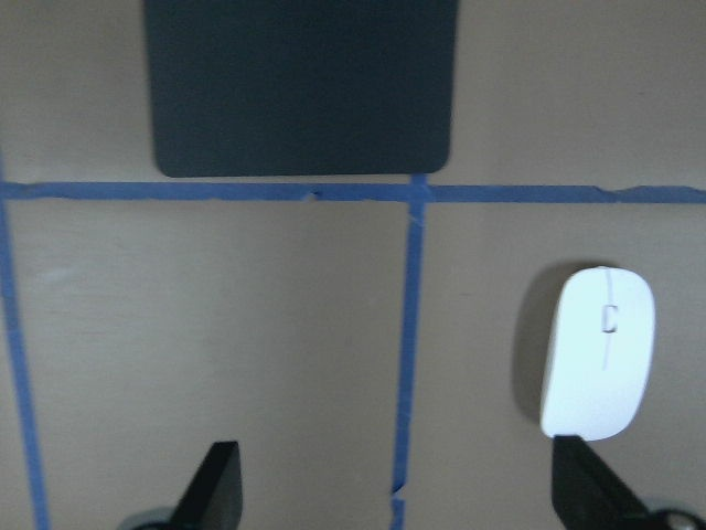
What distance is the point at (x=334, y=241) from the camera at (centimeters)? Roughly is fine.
Approx. 30 centimeters.
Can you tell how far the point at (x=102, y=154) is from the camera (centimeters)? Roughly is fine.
Approx. 28 centimeters.
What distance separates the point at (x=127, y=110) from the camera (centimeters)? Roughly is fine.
Approx. 28 centimeters.
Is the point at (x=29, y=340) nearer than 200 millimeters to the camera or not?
No.
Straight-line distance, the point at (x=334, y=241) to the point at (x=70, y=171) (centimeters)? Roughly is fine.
Approx. 15 centimeters.
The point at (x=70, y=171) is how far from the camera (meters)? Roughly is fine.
Approx. 0.28 meters.
